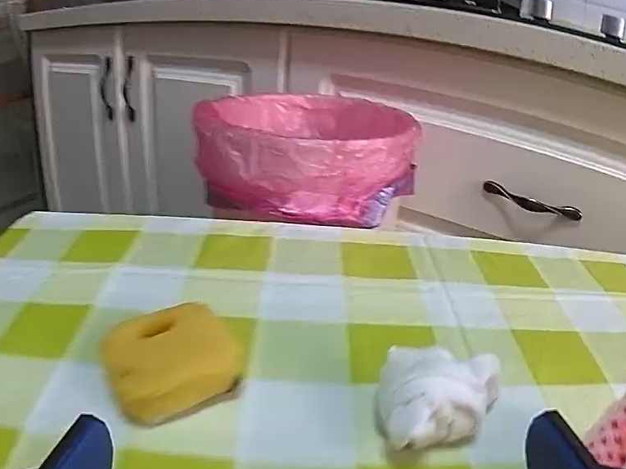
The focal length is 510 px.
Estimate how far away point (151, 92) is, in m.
0.840
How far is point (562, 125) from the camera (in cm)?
52.3
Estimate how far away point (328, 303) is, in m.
0.343
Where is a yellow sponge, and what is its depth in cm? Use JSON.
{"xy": [173, 358], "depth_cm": 24.1}
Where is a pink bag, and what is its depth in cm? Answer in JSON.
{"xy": [310, 159], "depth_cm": 44.1}
